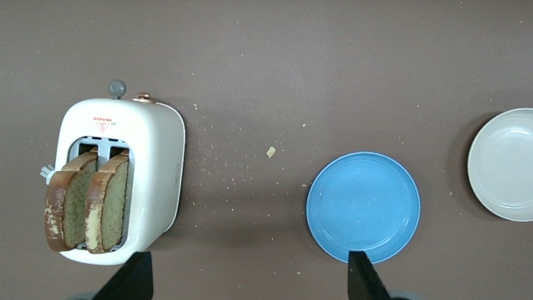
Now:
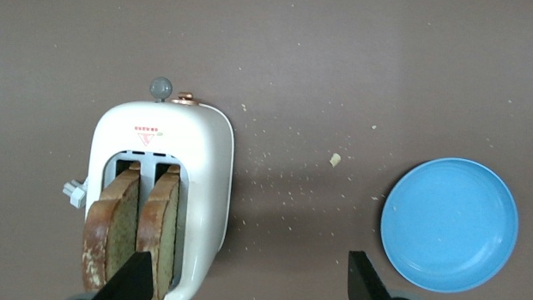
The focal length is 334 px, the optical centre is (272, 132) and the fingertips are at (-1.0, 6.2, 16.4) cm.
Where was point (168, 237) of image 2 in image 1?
[116, 202]
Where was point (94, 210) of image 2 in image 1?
[55, 177]
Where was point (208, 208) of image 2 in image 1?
[152, 183]
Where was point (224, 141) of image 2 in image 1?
[171, 132]
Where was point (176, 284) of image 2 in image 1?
[123, 243]
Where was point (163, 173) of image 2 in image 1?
[116, 154]
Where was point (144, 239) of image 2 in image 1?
[91, 199]
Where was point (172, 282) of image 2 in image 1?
[121, 241]
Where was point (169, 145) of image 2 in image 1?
[120, 132]
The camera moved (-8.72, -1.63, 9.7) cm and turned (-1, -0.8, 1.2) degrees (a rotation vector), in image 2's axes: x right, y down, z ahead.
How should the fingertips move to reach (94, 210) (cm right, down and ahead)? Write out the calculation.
In image 1: (55, 177)
Lens distortion: small
With the camera's turn undone = (55, 177) rotated by (1, 0.8, -1.2) degrees = (63, 175)
Disparity in y = 175 - 210 = -35 px
Pixels from centre = 175 - 132 = 43 px
Depth = (focal length * move down - pixels from centre * move ahead) / disparity = (334 * (-1.63) - 43 * 9.7) / (-35) = (-544.42 - 417.1) / (-35) = -961.52 / (-35) = 27.5 cm
Right of the camera = (x - centre x) * depth / focal length = (94 - 272) * 27.5 / 334 = -14.7 cm
Down from the camera = (y - centre y) * depth / focal length = (210 - 132) * 27.5 / 334 = 6.4 cm
From the fingertips = (right, down, depth) - fingertips = (-14.7, 6.4, 27.5) - (-1.0, 6.2, 16.4) = (-13.7, 0.2, 11.1) cm
Between the fingers? no
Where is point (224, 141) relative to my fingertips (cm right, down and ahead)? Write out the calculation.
In image 1: (171, 132)
Lens distortion: small
With the camera's turn undone = (171, 132) rotated by (1, 0.8, -1.2) degrees = (176, 128)
Disparity in x = 176 - 224 = -48 px
Pixels from centre = 176 - 272 = -96 px
Depth = (focal length * move right - pixels from centre * move ahead) / disparity = (334 * (-8.72) - (-96) * 9.7) / (-48) = (-2912.48 - (-931.2)) / (-48) = -1981.28 / (-48) = 41.3 cm
Right of the camera = (x - centre x) * depth / focal length = (224 - 272) * 41.3 / 334 = -5.9 cm
Down from the camera = (y - centre y) * depth / focal length = (141 - 132) * 41.3 / 334 = 1.1 cm
From the fingertips = (right, down, depth) - fingertips = (-5.9, 1.1, 41.3) - (-1.0, 6.2, 16.4) = (-4.9, -5.1, 24.9) cm
Between the fingers? no
